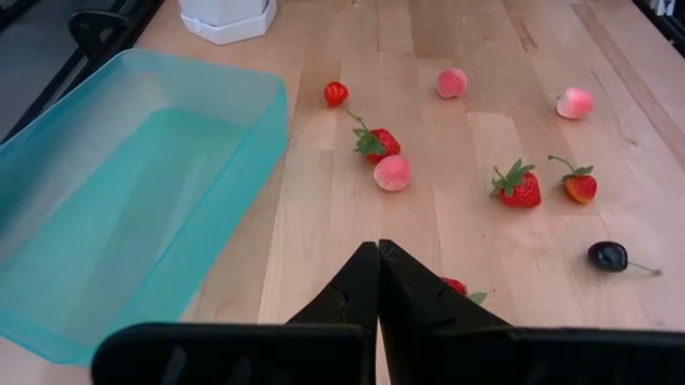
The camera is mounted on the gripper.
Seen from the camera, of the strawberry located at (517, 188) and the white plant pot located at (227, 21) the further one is the white plant pot.
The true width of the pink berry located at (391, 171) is 31 millimetres.
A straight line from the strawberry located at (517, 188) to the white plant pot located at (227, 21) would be 404 millimetres long.
